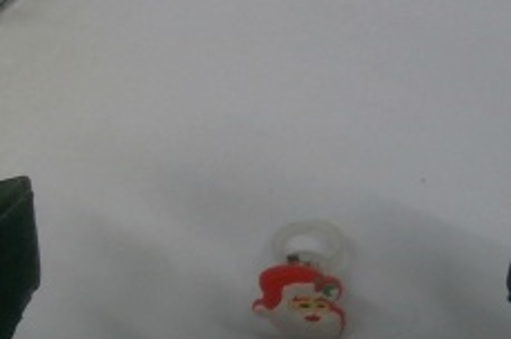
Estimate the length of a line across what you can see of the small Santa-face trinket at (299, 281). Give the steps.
Physical span ~ 1.9 cm
Endpoints: (259, 281), (340, 281)
Span in pixels = 340 - 259 = 81 px
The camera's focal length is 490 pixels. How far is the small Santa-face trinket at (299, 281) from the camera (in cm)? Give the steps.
Depth = focal length * physical span / span in pixels = 490 * 1.9 / 81 = 11.5 cm
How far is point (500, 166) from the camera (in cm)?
15.5
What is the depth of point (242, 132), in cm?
16.9
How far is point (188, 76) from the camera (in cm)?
18.6
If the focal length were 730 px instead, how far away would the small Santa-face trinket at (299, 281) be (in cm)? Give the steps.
Depth = focal length * physical span / span in pixels = 730 * 1.9 / 81 = 17.1 cm
